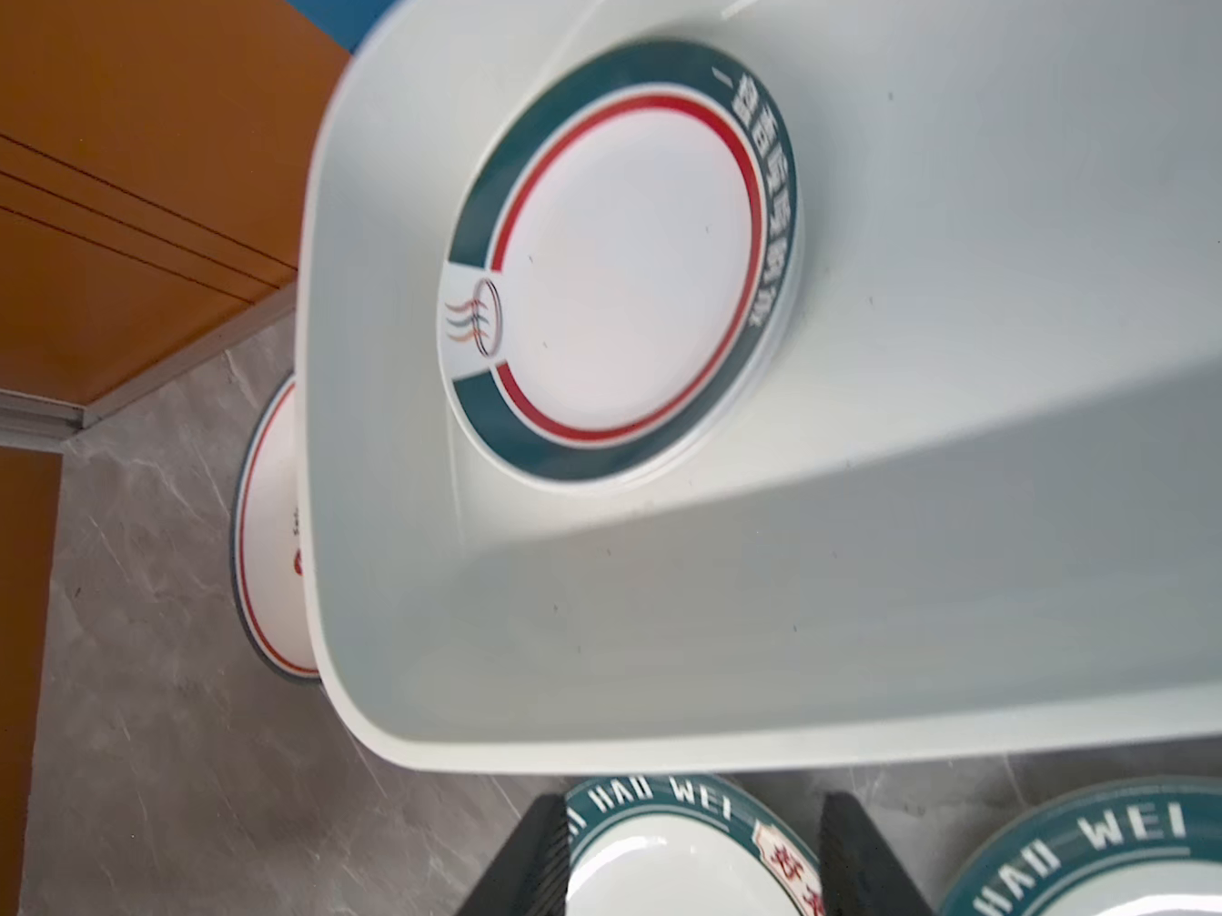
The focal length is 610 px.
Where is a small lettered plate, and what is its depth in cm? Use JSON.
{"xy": [618, 259], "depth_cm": 29.0}
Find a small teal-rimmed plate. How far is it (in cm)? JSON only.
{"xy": [1164, 908], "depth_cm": 18.5}
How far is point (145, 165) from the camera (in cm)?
38.7
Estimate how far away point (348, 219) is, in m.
0.31
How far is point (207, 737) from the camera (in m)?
0.44
